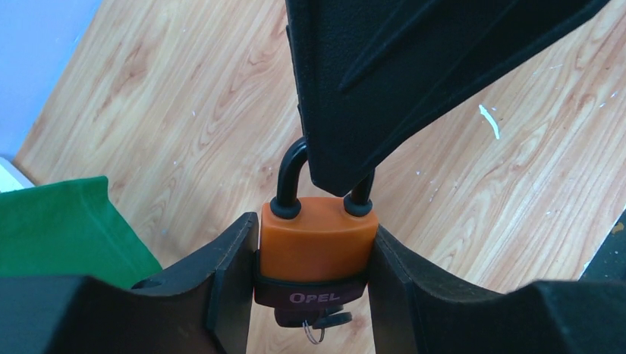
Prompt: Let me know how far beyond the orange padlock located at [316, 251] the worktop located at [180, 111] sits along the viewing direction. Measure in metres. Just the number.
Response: 0.302

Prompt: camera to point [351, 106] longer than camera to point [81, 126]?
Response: no

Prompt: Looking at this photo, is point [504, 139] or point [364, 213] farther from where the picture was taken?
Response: point [504, 139]

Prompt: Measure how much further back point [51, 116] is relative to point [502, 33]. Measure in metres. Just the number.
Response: 0.456

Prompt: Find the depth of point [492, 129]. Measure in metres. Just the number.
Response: 0.272

